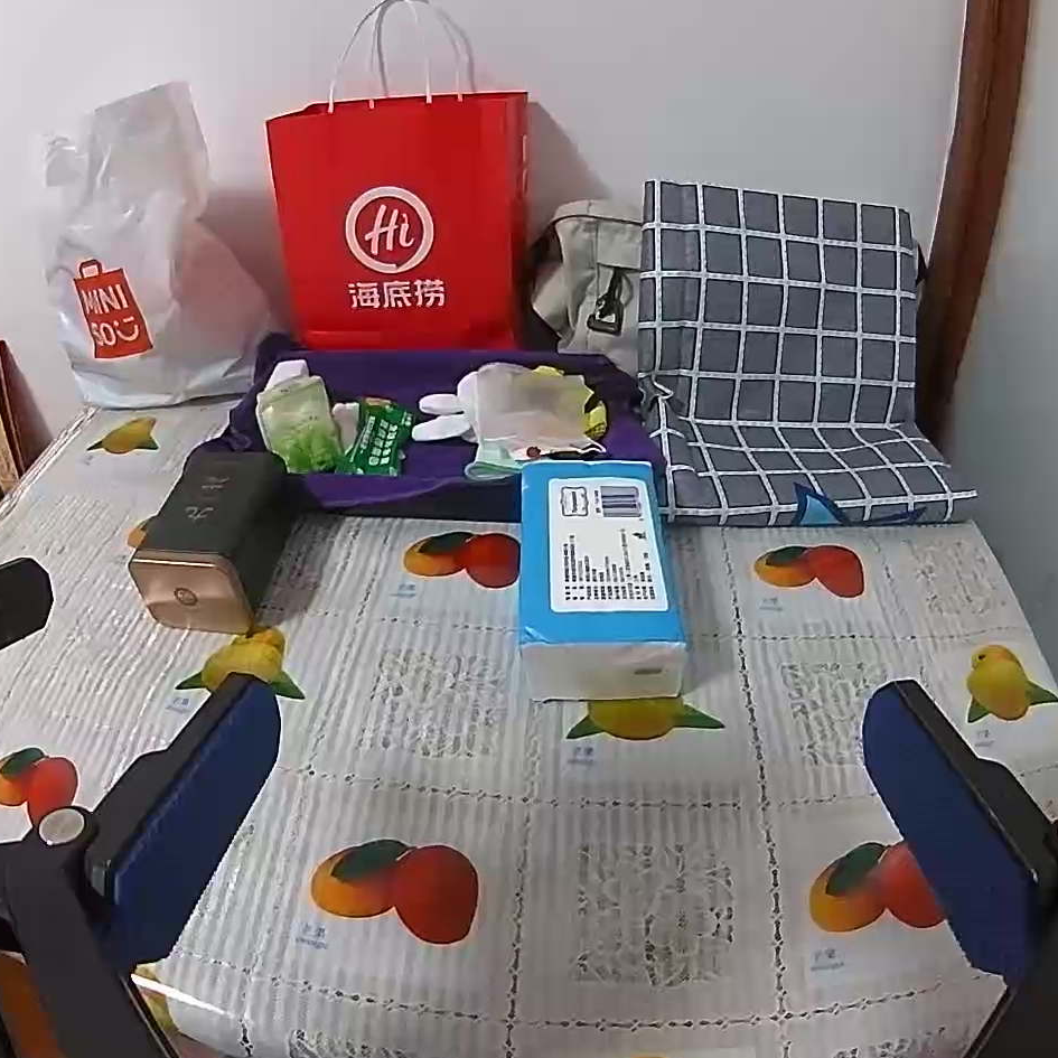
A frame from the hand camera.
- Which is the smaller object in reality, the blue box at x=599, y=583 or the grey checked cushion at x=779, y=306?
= blue box
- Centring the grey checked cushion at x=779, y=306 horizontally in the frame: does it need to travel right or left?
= left
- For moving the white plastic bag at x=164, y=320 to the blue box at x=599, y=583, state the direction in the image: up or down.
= down
